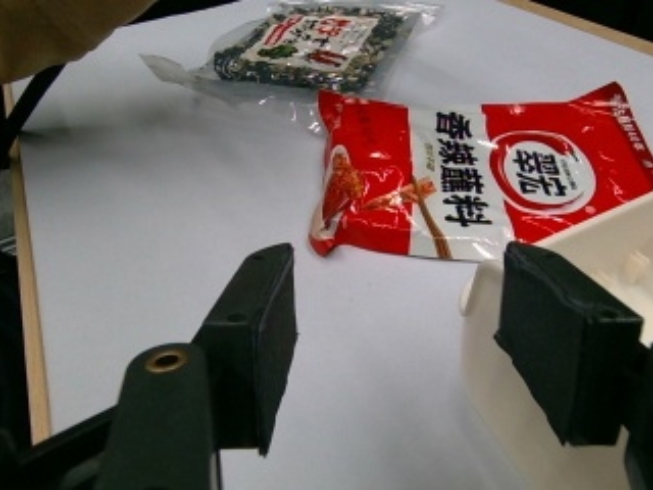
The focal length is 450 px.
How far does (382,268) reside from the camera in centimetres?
23.6

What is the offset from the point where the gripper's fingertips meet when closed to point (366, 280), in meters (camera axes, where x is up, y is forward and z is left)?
(-0.012, 0.121, -0.004)

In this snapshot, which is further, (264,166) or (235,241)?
(264,166)

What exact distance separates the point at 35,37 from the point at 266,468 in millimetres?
293

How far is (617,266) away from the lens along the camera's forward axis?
0.652ft

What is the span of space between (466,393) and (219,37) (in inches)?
17.71

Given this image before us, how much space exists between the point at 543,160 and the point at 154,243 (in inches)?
9.88

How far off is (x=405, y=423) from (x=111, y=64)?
0.454 m

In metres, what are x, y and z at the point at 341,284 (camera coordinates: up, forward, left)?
(-0.021, 0.232, -0.009)

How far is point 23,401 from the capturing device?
0.270m

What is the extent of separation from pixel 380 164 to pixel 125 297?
0.525ft

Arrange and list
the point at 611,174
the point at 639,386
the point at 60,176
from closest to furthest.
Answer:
1. the point at 639,386
2. the point at 611,174
3. the point at 60,176

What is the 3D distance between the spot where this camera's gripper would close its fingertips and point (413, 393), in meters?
0.096

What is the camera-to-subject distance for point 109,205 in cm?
30.0

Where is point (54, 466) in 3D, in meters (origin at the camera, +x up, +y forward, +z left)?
(-0.030, 0.063, 0.037)

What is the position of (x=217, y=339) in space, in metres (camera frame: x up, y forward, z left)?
(-0.015, 0.071, 0.017)

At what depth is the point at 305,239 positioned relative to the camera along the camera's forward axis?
0.847 ft

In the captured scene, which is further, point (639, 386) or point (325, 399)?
point (325, 399)

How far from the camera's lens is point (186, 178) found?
312mm

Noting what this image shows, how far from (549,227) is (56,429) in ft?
0.854

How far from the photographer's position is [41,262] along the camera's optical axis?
269 mm

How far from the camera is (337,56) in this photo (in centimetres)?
39.5

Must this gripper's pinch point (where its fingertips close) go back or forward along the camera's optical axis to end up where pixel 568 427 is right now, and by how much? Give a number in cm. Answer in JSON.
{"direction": "back", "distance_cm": 4.0}

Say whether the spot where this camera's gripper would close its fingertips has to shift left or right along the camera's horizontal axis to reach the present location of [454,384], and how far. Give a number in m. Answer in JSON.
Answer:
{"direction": "right", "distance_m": 0.037}

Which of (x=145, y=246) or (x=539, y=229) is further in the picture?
(x=145, y=246)

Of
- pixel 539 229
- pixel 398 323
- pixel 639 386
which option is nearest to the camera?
pixel 639 386

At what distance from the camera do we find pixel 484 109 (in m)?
0.324
